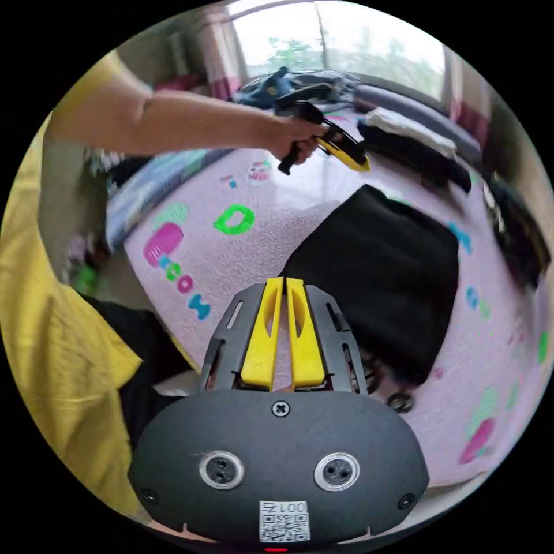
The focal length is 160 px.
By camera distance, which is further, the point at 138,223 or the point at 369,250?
the point at 138,223

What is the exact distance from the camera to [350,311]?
8.46 inches

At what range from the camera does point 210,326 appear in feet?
0.853

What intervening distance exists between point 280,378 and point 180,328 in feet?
0.661

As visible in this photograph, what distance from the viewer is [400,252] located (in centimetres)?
22.7

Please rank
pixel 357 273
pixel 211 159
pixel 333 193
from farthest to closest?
pixel 211 159 → pixel 333 193 → pixel 357 273

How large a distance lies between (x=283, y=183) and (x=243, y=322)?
0.406 m

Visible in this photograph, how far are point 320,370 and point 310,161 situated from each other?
53.2 centimetres

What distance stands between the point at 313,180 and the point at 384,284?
1.027 ft

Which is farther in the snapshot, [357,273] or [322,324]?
[357,273]

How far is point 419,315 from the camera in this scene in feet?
0.617

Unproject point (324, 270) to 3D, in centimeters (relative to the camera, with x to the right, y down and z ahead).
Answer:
(7.2, -1.9, 24.7)

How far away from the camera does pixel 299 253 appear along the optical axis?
10.67 inches

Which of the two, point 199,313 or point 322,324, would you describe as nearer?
point 322,324

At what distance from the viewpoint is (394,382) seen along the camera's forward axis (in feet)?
0.577

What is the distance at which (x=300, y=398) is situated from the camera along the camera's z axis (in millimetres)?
47

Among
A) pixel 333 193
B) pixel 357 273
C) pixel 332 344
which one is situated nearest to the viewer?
pixel 332 344

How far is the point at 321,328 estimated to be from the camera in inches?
3.11

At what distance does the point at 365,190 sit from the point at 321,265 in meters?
0.215

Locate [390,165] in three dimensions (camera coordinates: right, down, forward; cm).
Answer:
(36.4, -37.8, 36.4)

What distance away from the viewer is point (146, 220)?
1.401ft

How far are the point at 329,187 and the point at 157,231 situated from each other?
0.495 m

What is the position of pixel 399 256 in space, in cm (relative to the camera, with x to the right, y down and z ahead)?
(20.2, -4.4, 22.4)
